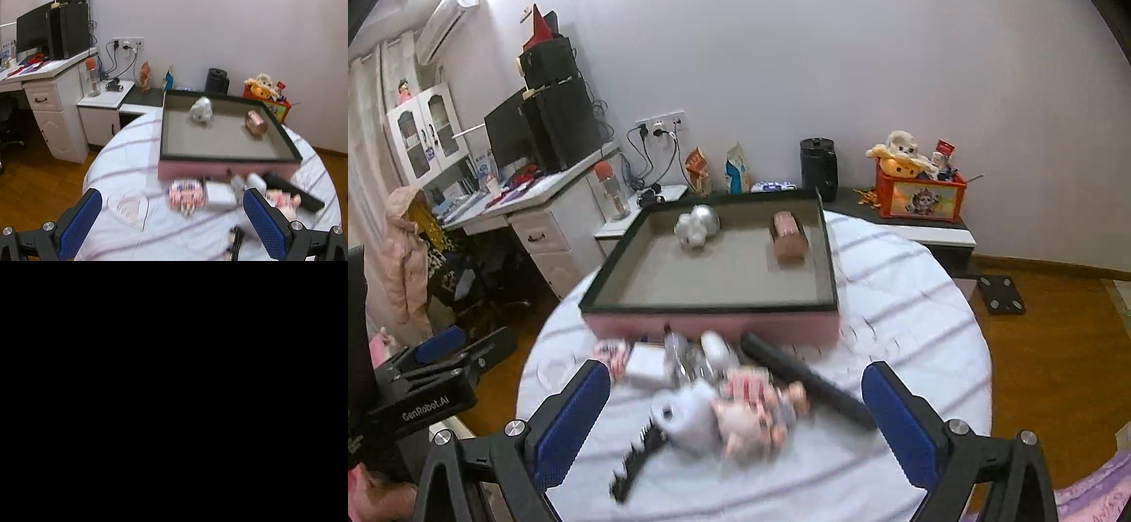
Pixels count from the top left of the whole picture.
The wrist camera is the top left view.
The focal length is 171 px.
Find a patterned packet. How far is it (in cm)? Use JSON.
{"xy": [188, 195], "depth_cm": 24.1}
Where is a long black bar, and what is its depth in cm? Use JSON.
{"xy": [294, 191], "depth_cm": 23.4}
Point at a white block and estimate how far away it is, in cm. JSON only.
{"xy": [219, 194], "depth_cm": 24.7}
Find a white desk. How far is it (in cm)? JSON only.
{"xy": [45, 88], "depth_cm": 73.7}
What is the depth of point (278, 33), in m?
0.856
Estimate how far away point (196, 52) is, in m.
1.071
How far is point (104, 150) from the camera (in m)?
0.326
